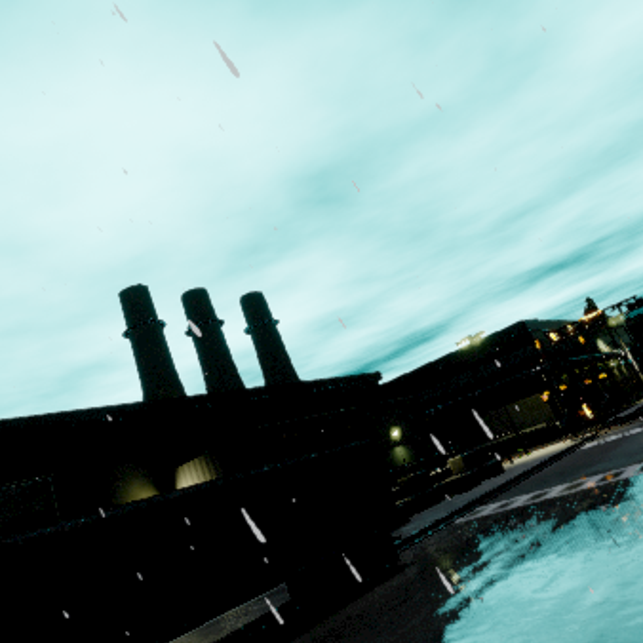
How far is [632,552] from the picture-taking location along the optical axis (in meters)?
13.1

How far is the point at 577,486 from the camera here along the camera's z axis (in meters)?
25.4

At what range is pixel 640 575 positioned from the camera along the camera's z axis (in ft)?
37.5

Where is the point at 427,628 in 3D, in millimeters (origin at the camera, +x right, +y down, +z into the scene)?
(1841, 5798, 12274)

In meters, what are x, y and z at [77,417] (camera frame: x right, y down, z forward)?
(-13.17, 5.10, 30.92)

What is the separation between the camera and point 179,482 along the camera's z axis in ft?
112

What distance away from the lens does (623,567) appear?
12.2 metres

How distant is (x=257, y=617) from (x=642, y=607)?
11.3 m

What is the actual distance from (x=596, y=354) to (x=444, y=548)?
187ft

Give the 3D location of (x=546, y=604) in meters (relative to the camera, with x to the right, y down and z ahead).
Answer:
(3.71, 4.83, 11.46)

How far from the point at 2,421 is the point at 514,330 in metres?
47.8

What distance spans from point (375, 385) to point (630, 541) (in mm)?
43170

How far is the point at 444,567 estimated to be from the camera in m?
17.8

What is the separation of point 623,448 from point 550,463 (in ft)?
17.9

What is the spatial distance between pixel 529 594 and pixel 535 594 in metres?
0.15

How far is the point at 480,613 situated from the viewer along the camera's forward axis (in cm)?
1216

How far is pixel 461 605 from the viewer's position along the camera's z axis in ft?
43.1

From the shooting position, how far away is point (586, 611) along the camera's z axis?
34.2 feet
